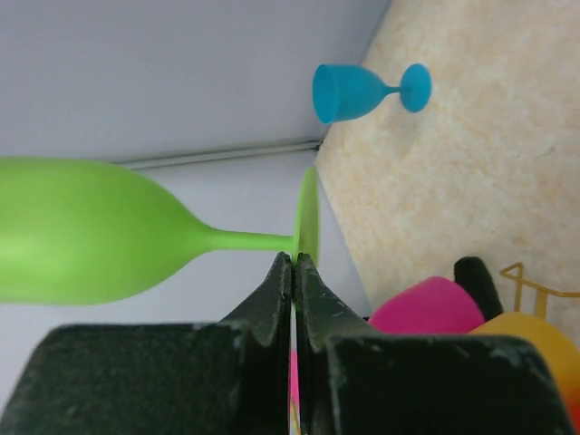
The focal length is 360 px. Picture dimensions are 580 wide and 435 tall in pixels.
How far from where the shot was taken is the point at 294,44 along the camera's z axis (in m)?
0.68

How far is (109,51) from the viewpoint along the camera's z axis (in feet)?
1.86

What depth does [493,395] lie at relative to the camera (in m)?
0.03

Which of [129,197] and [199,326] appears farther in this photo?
[129,197]

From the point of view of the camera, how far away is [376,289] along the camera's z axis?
784 mm

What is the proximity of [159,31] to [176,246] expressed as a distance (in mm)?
547

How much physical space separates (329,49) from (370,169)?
10.10 inches

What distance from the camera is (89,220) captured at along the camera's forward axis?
0.13m

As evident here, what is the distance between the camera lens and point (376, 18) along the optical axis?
2.240 ft

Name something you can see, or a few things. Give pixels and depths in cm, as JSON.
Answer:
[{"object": "bowl", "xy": [82, 231], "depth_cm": 13.1}]

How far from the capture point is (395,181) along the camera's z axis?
0.66 meters

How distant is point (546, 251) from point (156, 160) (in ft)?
2.55

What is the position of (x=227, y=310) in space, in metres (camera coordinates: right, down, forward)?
(-0.142, 0.197, 0.754)

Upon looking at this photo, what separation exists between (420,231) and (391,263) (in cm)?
12.2

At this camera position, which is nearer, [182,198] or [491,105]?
[491,105]

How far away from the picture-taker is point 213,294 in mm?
762

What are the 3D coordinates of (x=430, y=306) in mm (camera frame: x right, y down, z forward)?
(119, 78, 311)
